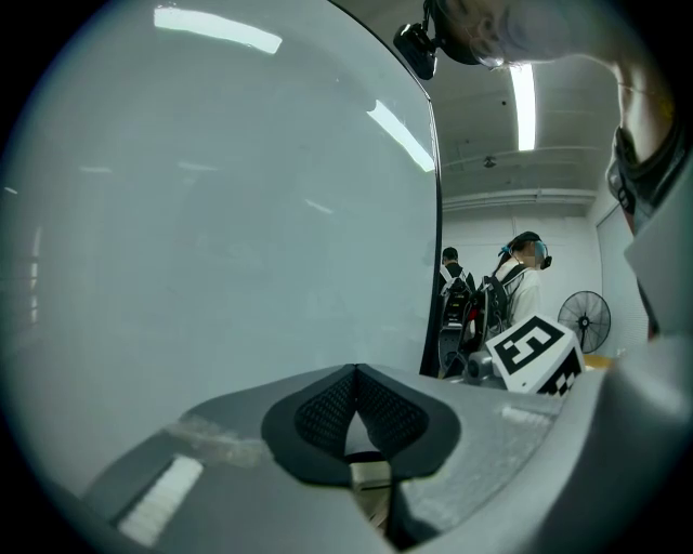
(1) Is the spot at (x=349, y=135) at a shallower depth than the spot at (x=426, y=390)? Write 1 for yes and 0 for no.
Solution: 0
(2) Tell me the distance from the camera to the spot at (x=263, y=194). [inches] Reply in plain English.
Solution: It's roughly 3.7 in from the lens.
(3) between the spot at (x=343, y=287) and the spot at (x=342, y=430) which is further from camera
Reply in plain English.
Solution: The spot at (x=343, y=287).
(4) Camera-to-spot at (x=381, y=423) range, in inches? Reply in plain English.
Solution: Looks like 2.8 in.
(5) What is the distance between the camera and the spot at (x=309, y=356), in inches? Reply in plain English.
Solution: Roughly 5.0 in.
